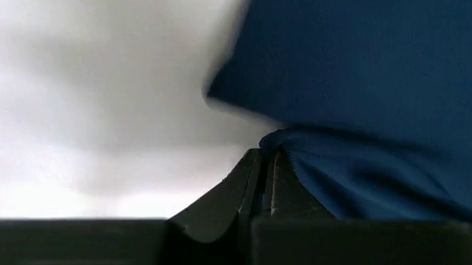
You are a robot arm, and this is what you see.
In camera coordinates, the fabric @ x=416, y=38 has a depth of 13.5 cm.
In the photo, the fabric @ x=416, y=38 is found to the right of the gripper.
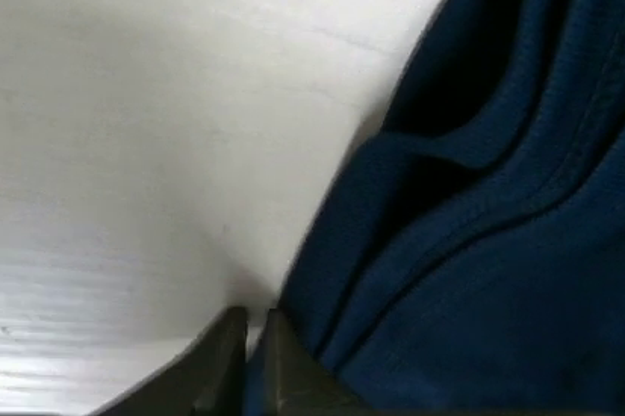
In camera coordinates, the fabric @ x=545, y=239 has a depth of 13.2 cm.
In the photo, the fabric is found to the right of the gripper.
